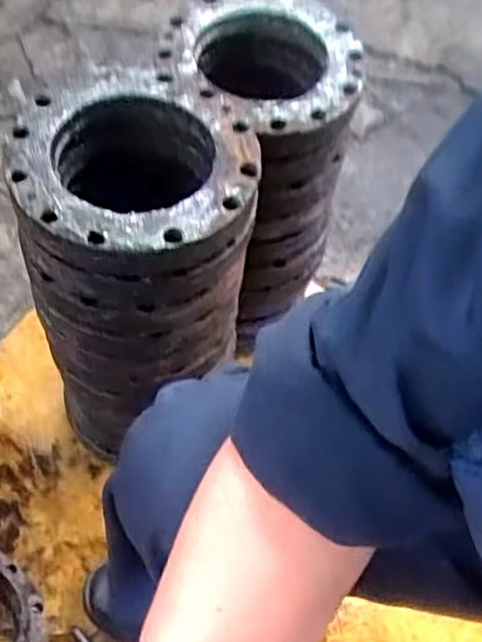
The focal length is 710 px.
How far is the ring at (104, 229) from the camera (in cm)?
56.6
